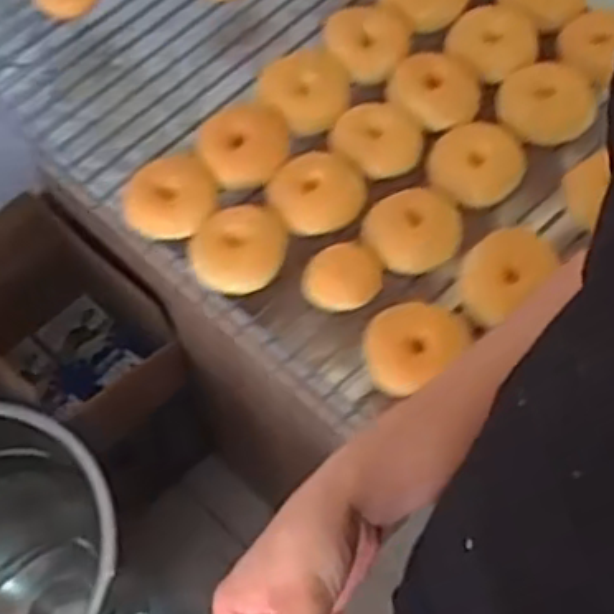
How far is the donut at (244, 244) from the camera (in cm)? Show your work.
Endpoints: (188, 248), (288, 248)
Actual size ≈ 7.2 cm
Apparent size = 288 − 188 = 100 px
Focal length ≈ 960 px
Depth = focal length × actual size ÷ apparent size = 960 × 7.2 ÷ 100 = 69.1 cm
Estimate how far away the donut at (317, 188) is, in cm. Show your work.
Endpoints: (265, 193), (367, 193)
Actual size ≈ 7.6 cm
Apparent size = 367 − 265 = 102 px
Depth = focal length × actual size ÷ apparent size = 960 × 7.6 ÷ 102 = 71.5 cm
